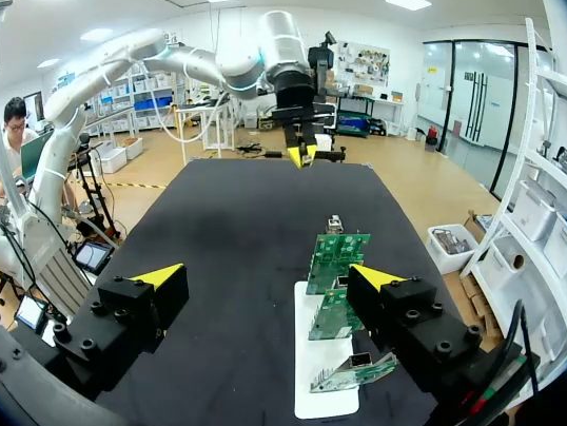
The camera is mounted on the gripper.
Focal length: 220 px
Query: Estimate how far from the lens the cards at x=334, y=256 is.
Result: Its depth is about 10.6 in.
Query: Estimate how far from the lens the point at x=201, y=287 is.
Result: Its depth is about 13.5 in.
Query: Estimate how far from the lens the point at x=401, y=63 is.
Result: Its depth is about 125.8 in.
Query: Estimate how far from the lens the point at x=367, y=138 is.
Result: Its depth is about 139.4 in.
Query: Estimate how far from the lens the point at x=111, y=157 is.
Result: Its depth is about 86.5 in.
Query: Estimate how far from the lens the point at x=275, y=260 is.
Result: Its depth is about 16.0 in.
